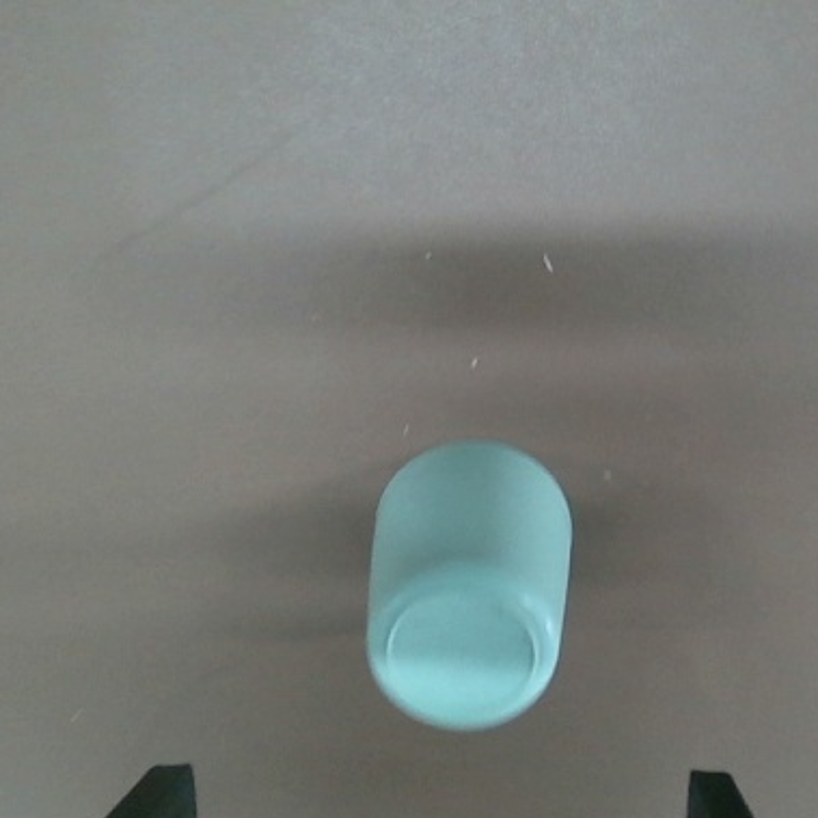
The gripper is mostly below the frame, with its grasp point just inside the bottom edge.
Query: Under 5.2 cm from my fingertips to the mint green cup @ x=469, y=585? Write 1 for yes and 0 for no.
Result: 0
